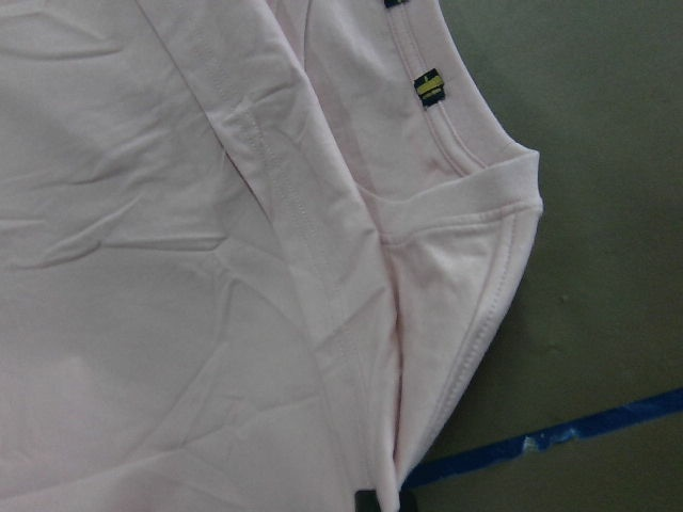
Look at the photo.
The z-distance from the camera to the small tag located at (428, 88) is 0.233m.
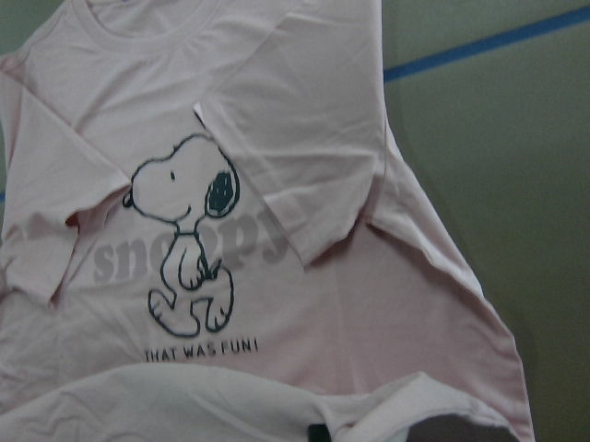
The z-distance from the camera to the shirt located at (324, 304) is 0.326m.
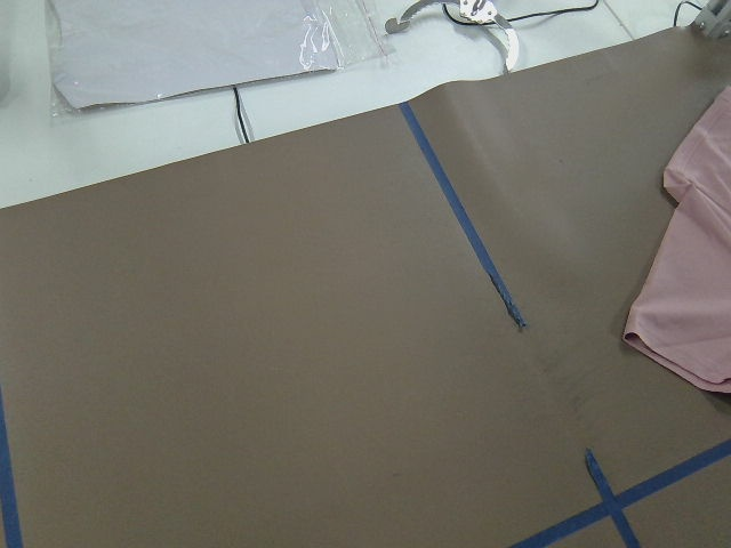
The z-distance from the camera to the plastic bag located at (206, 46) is 0.677m.
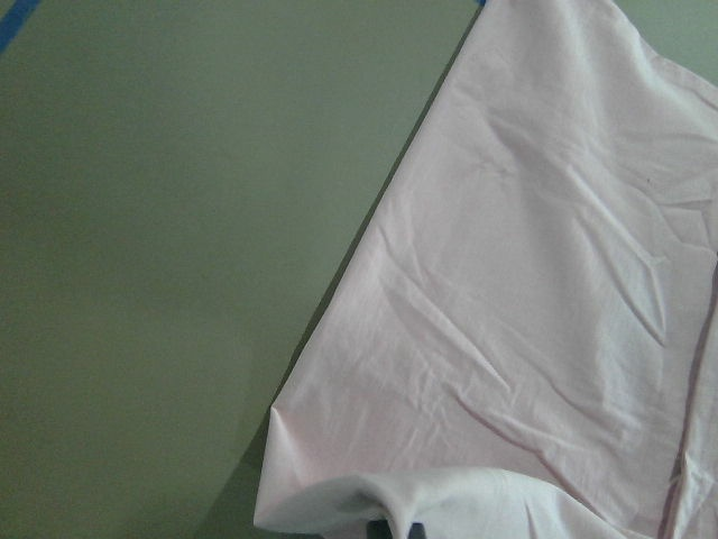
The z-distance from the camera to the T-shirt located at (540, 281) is 0.307m.
